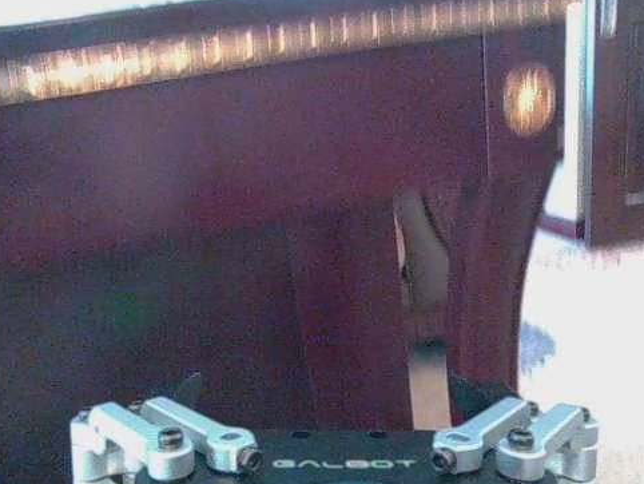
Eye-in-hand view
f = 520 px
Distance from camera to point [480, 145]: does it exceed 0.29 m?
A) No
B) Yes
B
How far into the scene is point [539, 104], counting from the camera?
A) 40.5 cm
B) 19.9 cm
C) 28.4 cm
A
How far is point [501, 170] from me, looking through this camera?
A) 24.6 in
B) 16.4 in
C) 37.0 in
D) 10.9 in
B
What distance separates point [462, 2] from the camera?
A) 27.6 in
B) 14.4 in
B
